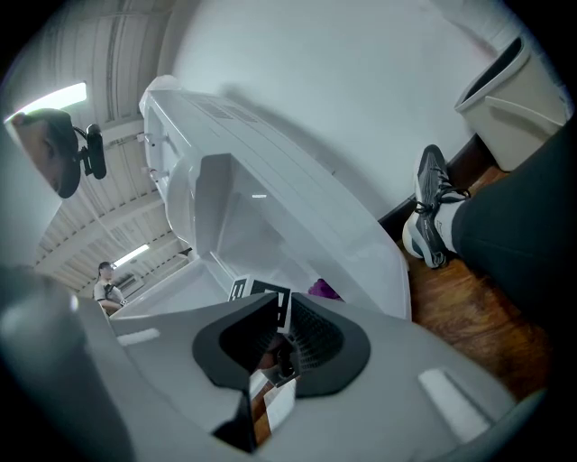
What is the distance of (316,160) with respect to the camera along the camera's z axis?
0.441m

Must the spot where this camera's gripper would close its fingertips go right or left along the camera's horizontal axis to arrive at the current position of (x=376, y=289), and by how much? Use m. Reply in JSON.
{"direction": "right", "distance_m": 0.125}

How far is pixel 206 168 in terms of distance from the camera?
146 millimetres

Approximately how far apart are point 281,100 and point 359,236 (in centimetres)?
52.1

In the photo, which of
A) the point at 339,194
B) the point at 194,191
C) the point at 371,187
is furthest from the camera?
the point at 371,187

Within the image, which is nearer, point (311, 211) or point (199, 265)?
point (311, 211)

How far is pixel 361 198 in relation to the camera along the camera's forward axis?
0.421 meters

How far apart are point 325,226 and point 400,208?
1.197 ft

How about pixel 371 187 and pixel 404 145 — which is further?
pixel 371 187

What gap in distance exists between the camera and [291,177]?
20.1cm

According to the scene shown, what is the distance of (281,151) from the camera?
0.248 metres

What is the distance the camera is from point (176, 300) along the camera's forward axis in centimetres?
25.4

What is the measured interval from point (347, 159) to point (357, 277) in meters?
0.382

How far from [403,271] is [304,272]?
0.275 metres

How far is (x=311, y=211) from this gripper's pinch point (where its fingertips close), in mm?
106

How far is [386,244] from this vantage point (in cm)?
26.2

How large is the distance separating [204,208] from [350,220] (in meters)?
0.243

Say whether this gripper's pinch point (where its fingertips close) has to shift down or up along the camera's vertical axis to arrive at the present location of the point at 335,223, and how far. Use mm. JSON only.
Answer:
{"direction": "up", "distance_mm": 60}

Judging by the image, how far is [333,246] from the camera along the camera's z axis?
0.508 feet

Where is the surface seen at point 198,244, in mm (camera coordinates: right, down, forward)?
(-200, 38, 274)

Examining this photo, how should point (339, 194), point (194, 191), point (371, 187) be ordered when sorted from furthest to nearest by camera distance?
1. point (371, 187)
2. point (339, 194)
3. point (194, 191)

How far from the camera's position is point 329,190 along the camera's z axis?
0.816 feet

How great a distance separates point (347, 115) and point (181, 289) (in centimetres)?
65.8

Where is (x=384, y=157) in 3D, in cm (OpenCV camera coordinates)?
(28.2, -20.7, 32.6)

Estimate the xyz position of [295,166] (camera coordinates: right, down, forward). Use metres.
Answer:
(0.013, -0.110, 0.233)

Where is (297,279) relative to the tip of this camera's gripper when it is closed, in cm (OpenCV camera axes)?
(3.5, 10.4, 29.9)

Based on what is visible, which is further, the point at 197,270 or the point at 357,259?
the point at 197,270
